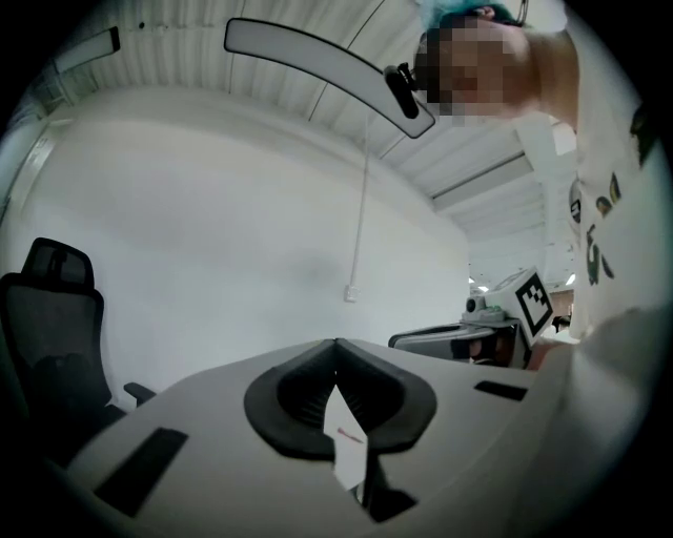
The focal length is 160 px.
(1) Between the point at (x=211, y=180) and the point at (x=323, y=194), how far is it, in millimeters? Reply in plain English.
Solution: A string stretched from the point at (x=323, y=194) to the point at (x=211, y=180) would measure 772 millimeters.
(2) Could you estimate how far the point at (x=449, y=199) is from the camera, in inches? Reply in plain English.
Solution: The depth of the point at (x=449, y=199) is 57.6 inches.
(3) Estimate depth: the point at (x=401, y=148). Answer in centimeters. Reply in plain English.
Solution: From the lens, the point at (x=401, y=148) is about 111.1 centimeters away.
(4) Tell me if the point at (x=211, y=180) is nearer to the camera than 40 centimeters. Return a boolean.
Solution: false
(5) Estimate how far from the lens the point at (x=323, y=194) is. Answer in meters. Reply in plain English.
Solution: The point at (x=323, y=194) is at a depth of 1.131 meters.
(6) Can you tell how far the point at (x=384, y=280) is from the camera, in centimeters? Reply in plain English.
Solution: The camera is separated from the point at (x=384, y=280) by 122.2 centimeters.
